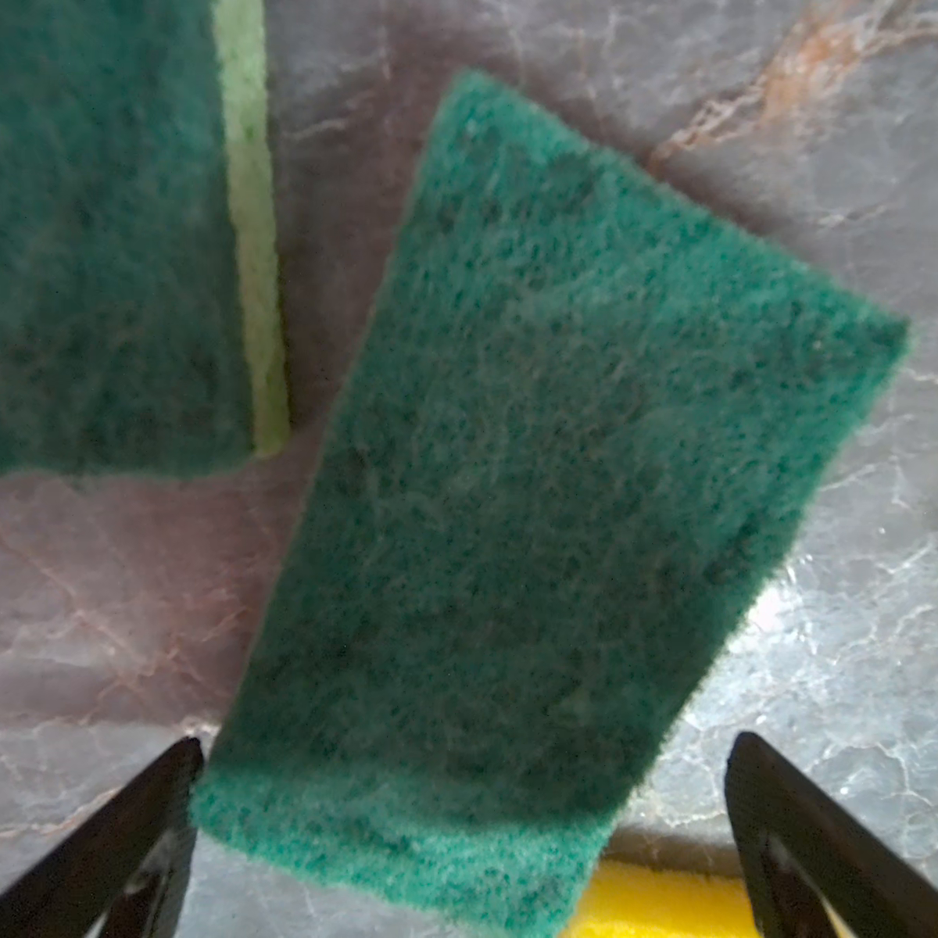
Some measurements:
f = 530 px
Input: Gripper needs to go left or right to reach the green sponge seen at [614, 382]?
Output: right
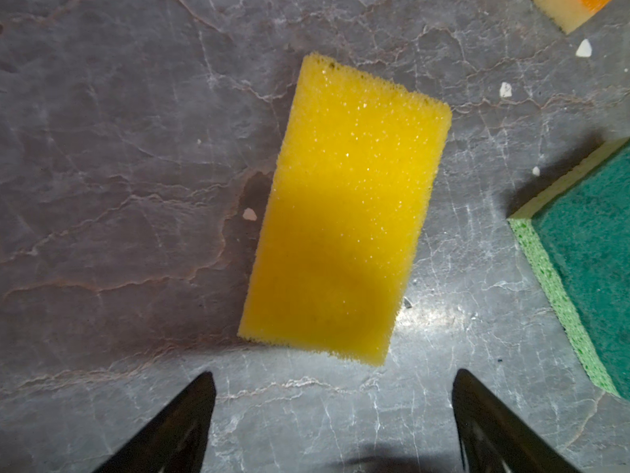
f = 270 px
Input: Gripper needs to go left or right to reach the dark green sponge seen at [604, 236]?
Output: right
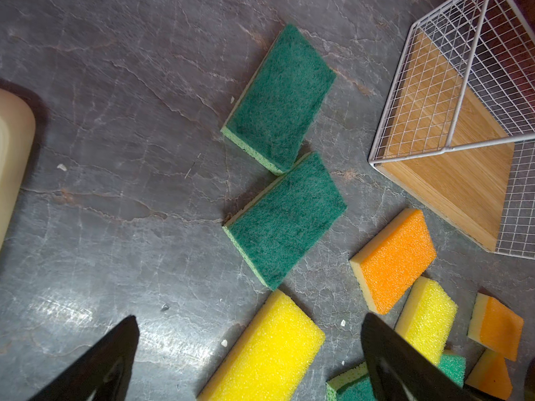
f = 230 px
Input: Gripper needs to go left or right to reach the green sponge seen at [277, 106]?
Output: right
